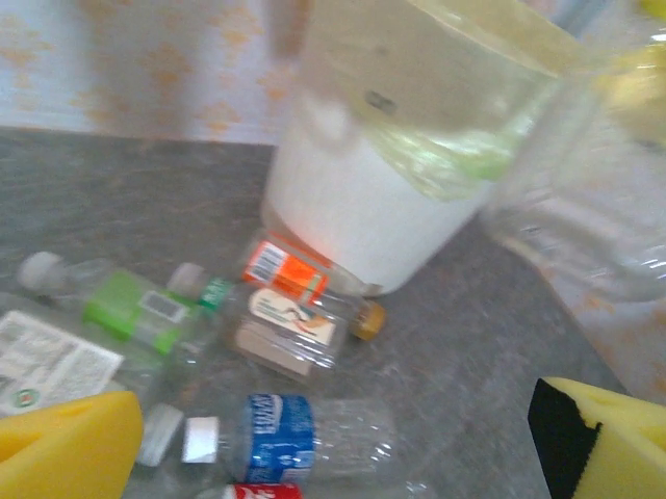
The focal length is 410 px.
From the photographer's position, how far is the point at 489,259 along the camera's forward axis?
2.092 ft

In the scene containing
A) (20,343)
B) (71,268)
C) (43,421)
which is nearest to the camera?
(43,421)

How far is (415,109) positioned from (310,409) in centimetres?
23.5

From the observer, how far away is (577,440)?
75 millimetres

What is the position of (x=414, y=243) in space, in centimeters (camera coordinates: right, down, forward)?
(8.6, -0.7, 40.7)

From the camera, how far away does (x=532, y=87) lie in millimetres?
267

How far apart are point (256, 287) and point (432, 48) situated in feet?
0.779

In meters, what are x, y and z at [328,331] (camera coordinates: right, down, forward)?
(0.000, 0.072, 0.366)

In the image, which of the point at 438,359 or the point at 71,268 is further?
the point at 438,359

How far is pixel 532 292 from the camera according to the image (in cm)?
62.4

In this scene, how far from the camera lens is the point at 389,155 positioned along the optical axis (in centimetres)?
32.2

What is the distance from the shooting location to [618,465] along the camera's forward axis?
2.53 inches

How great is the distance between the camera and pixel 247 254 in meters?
0.398

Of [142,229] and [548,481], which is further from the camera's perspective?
[142,229]

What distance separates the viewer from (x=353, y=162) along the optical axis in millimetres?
350

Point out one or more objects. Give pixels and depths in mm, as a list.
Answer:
- blue-label bottle [286,437]: 290 mm
- green-label bottle [127,308]: 314 mm
- bin [343,207]: 384 mm
- red-and-orange-label bottle [286,270]: 399 mm

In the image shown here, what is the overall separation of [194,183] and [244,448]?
13.08 inches

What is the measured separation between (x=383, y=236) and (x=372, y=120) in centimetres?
12.0
